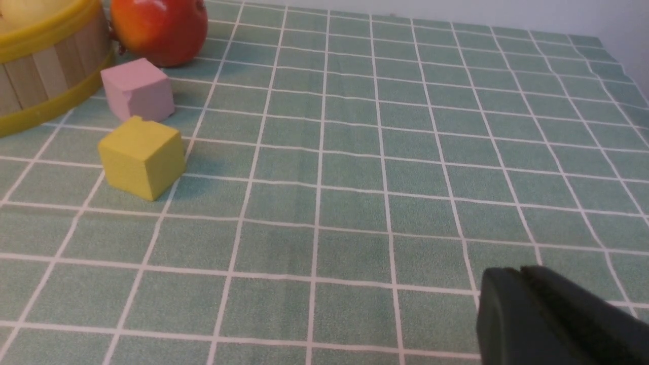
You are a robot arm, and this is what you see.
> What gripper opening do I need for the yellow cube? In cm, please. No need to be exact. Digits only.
5
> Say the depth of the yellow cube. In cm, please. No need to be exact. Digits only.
28
